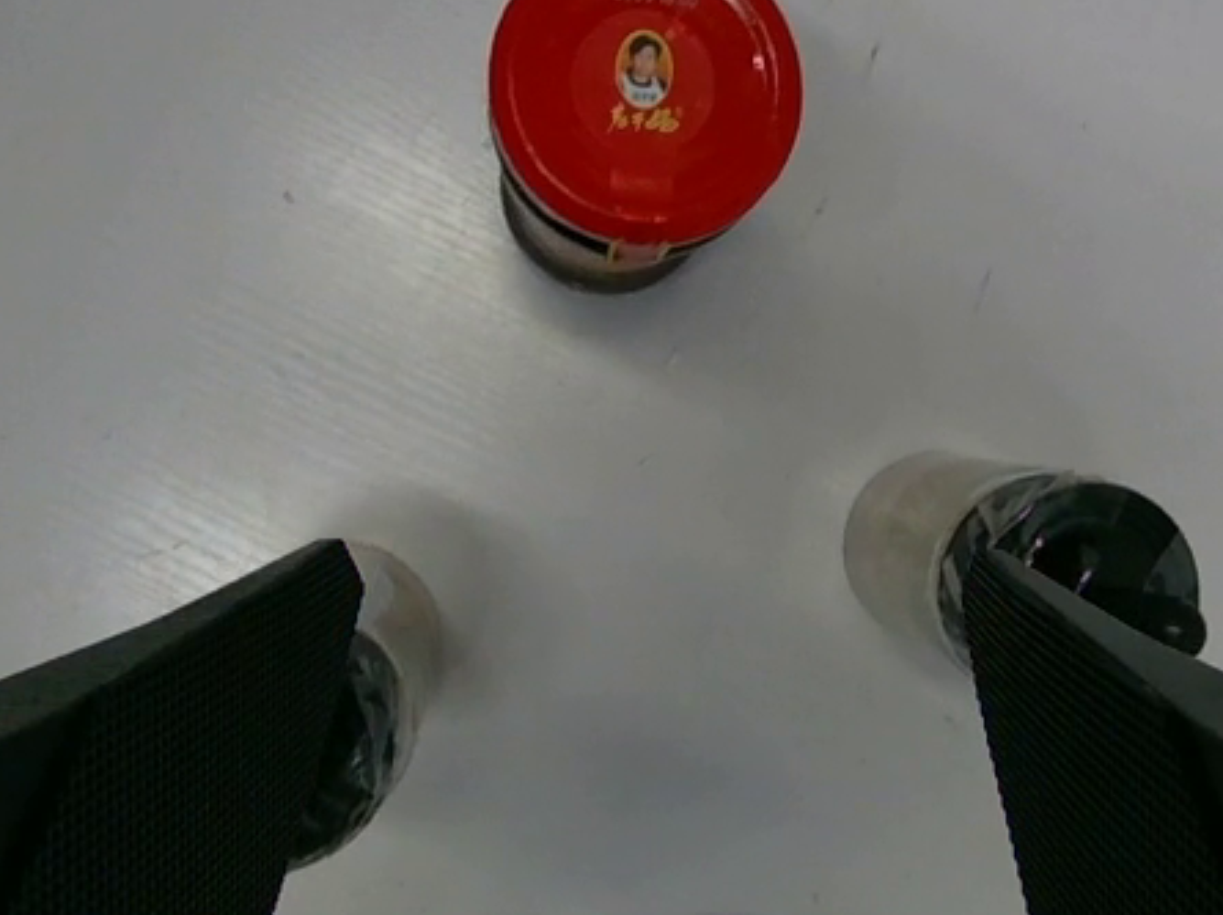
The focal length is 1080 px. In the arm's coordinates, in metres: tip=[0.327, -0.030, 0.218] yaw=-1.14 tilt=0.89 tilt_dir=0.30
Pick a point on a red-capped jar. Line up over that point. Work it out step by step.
Red-capped jar: at (641, 72)
Where the gripper would land: (582, 488)
Offset right in the picture ≈ 0.004 m
Offset up in the picture ≈ 0.093 m
Picture right, in the arm's axes = (cos(yaw), sin(yaw)) = (cos(-1.14), sin(-1.14)) = (0.418, -0.909)
Picture up, in the arm's axes = (-sin(yaw), cos(yaw)) = (0.909, 0.418)
Move = offset right · picture right + offset up · picture up = 0.004 · (0.418, -0.909) + 0.093 · (0.909, 0.418) = (0.086, 0.035) m
Goal = tip + move = (0.327, -0.030) + (0.086, 0.035) = (0.413, 0.005) m
Length of the move = √(0.086² + 0.035²) = 0.093 m
Lined up before moving (within 0.02 m)? 0.093 ≥ 0.02, so no
